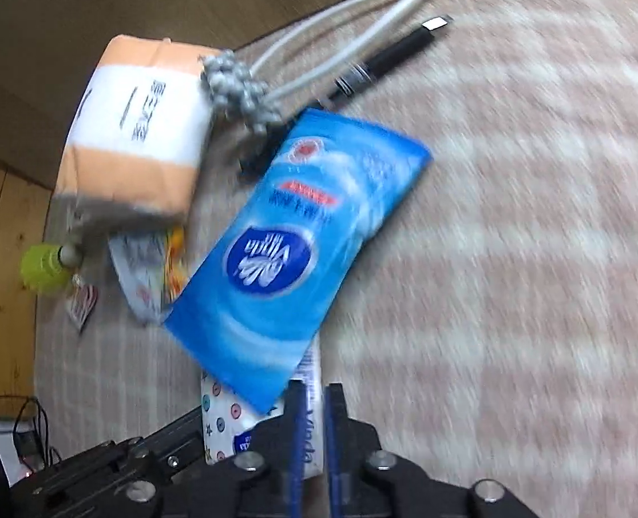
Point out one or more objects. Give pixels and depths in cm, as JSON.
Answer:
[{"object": "blue packet", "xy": [294, 257], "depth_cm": 12.8}]

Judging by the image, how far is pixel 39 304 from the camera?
386mm

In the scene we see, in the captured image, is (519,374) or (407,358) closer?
(519,374)

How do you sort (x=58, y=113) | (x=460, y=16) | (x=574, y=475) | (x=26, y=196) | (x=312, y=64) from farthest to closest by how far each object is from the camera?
1. (x=26, y=196)
2. (x=58, y=113)
3. (x=312, y=64)
4. (x=460, y=16)
5. (x=574, y=475)

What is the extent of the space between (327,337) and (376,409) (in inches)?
1.45

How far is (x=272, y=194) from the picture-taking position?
5.55 inches

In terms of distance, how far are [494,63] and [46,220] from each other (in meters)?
0.565

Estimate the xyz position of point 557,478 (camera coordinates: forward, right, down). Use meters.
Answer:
(0.085, 0.086, 0.075)

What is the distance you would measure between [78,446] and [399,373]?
35.6 centimetres

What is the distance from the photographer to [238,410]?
12.4 centimetres

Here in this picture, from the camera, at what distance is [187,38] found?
20.7 centimetres

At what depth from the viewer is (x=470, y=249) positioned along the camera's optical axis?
122 mm

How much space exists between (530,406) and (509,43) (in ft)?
0.509

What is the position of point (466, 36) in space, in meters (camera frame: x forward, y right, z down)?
(0.136, 0.071, -0.111)

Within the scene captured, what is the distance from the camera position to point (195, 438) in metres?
0.145

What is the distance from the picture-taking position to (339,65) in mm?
167

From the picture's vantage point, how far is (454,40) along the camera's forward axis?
0.139m

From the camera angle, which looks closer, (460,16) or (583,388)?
(583,388)
